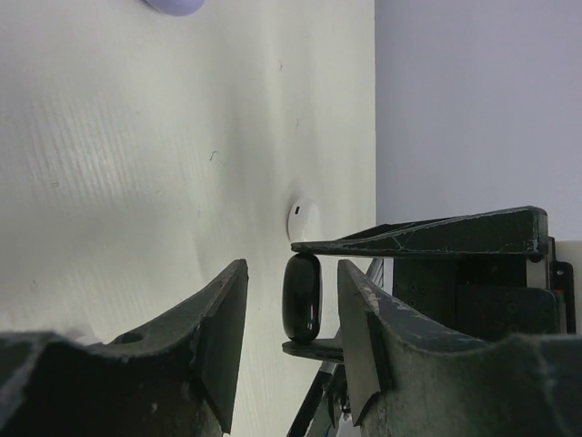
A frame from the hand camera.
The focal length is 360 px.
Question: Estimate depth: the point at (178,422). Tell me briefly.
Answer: Close to 66 mm.

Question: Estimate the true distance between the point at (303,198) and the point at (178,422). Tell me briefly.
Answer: I'd say 287 mm.

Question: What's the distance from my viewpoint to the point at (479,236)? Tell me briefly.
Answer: 168 mm.

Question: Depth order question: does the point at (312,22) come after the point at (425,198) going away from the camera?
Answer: no

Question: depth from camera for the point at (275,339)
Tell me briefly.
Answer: I'd say 329 mm.

